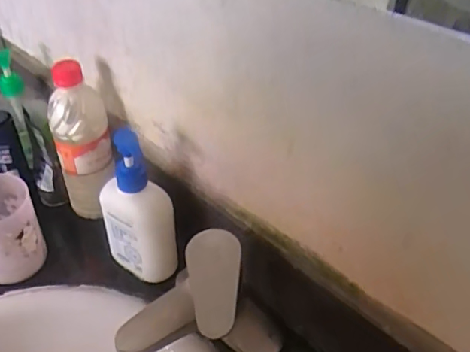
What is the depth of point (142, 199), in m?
0.543
